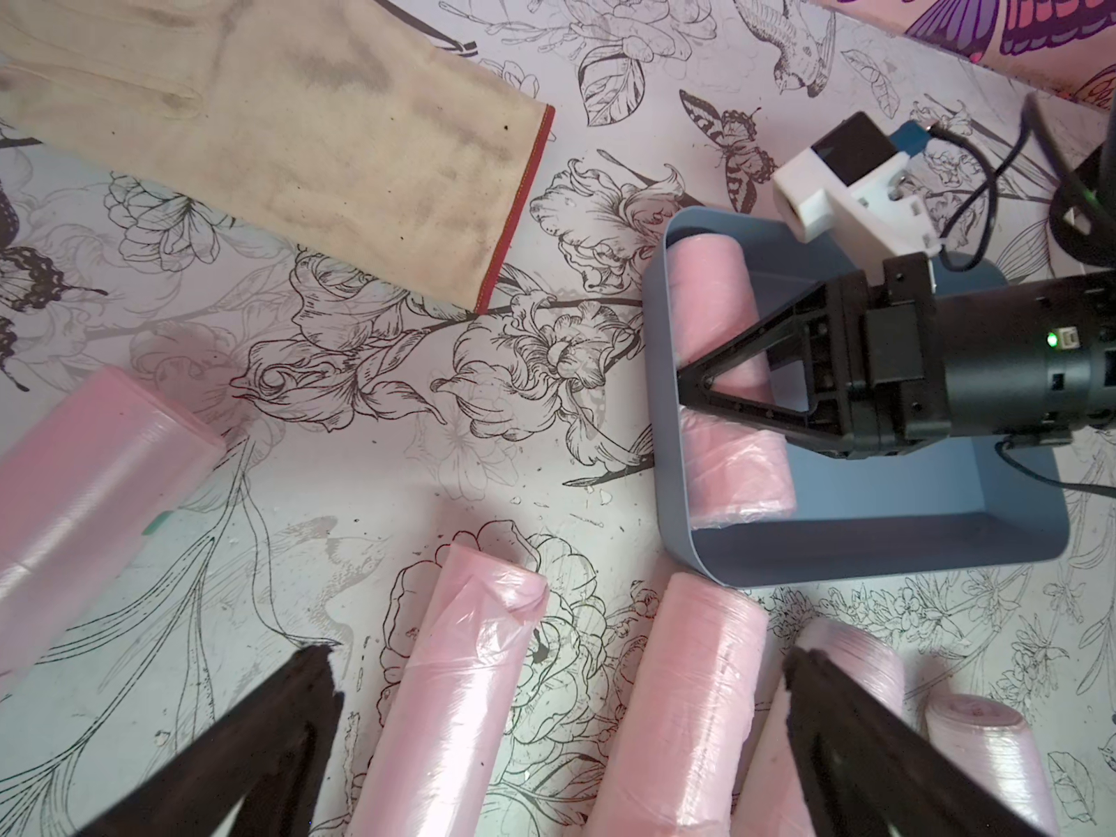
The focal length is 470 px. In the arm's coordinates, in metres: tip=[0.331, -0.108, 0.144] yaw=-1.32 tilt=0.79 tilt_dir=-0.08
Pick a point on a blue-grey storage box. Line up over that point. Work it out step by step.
Blue-grey storage box: pixel (858, 558)
Spot straight below the gripper: (495, 619)
Error right in the picture ~ 0.209 m
Error up in the picture ~ 0.017 m
Picture right, in the arm's axes = (cos(yaw), sin(yaw)) = (cos(-1.32), sin(-1.32)) = (0.248, -0.969)
Picture up, in the arm's axes = (-sin(yaw), cos(yaw)) = (0.969, 0.248)
Move = error right * picture right + error up * picture up = 0.209 * (0.248, -0.969) + 0.017 * (0.969, 0.248) = (0.068, -0.198) m
Goal = tip + move = (0.331, -0.108) + (0.068, -0.198) = (0.399, -0.306) m
Length of the move = sqrt(0.068**2 + (-0.198)**2) = 0.209 m
Lined up to begin with (within 0.02 m)? 0.209 >= 0.02, so no
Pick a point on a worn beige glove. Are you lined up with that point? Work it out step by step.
Worn beige glove: pixel (266, 131)
Spot straight below the gripper: (495, 619)
Error right in the picture ~ -0.108 m
Error up in the picture ~ 0.198 m
Picture right, in the arm's axes = (cos(yaw), sin(yaw)) = (cos(-1.32), sin(-1.32)) = (0.248, -0.969)
Picture up, in the arm's axes = (-sin(yaw), cos(yaw)) = (0.969, 0.248)
Move = error right * picture right + error up * picture up = -0.108 * (0.248, -0.969) + 0.198 * (0.969, 0.248) = (0.165, 0.154) m
Goal = tip + move = (0.331, -0.108) + (0.165, 0.154) = (0.496, 0.046) m
Length of the move = sqrt(0.165**2 + 0.154**2) = 0.226 m
Lined up (within 0.02 m)? 0.226 >= 0.02, so no
